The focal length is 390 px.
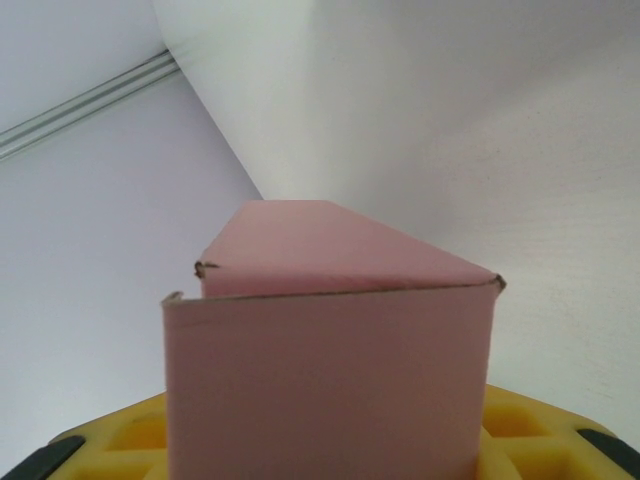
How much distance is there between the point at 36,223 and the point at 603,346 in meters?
0.840

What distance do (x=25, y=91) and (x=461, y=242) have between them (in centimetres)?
71.9

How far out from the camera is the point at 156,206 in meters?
0.758

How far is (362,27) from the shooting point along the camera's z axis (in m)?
0.190

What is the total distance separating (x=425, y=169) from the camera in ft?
0.701

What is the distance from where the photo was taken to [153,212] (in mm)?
757

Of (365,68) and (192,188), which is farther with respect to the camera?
(192,188)

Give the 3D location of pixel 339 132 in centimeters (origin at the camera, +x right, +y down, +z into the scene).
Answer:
(1.2, -7.7, 28.3)

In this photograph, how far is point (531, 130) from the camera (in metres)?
0.140

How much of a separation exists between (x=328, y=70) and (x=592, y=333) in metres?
0.201

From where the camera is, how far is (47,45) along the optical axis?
0.557 m

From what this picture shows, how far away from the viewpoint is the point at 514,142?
0.150m

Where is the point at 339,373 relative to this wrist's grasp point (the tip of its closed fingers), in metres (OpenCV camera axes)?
(0.001, -0.018, -0.041)

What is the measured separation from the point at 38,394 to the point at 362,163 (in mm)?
770

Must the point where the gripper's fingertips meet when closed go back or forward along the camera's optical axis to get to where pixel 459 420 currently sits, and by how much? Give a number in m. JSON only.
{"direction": "back", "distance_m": 0.039}

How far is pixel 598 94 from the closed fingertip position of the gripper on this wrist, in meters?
0.113

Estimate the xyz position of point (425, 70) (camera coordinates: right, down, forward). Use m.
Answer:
(0.045, -0.073, 0.169)

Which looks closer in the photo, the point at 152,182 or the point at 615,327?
the point at 615,327

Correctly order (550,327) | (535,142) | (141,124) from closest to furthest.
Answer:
1. (535,142)
2. (550,327)
3. (141,124)

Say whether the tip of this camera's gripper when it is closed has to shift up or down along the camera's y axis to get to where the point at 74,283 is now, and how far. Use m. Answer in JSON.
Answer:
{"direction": "down", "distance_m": 0.047}

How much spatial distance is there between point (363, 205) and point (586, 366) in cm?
18.7

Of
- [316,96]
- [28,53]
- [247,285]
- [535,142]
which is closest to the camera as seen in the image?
[247,285]

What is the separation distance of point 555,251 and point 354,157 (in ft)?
0.514

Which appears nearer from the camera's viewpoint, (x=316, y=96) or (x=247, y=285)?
(x=247, y=285)

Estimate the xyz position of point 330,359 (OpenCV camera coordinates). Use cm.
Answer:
(0.1, 1.6, 5.2)

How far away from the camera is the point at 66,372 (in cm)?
71.7

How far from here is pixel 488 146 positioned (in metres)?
0.163
